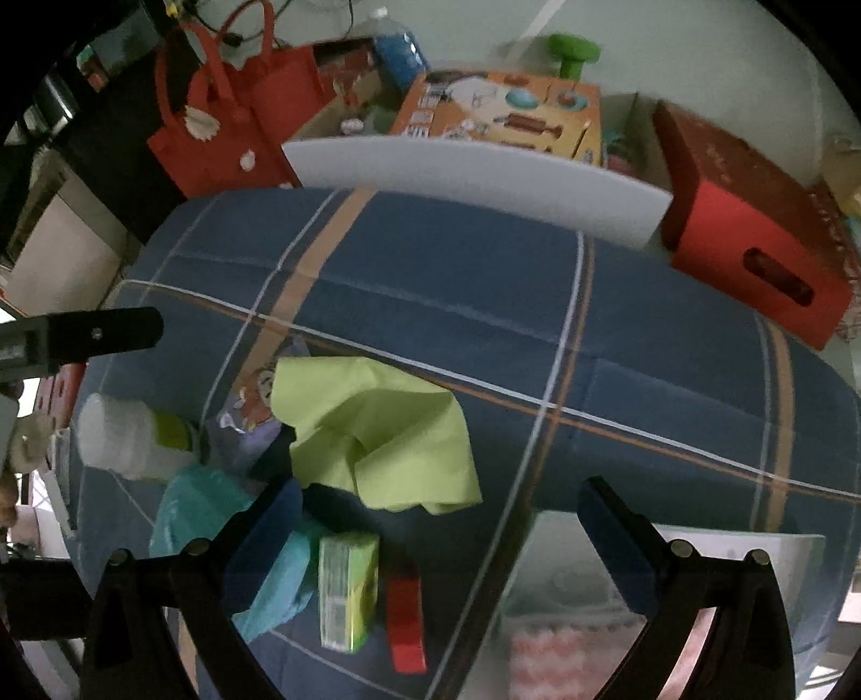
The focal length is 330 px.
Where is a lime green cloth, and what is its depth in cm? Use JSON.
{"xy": [381, 433], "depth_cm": 18.4}
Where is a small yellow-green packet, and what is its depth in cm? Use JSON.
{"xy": [348, 555], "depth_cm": 14.0}
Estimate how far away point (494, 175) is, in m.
0.256
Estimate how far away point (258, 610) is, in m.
0.105
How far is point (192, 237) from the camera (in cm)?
29.7
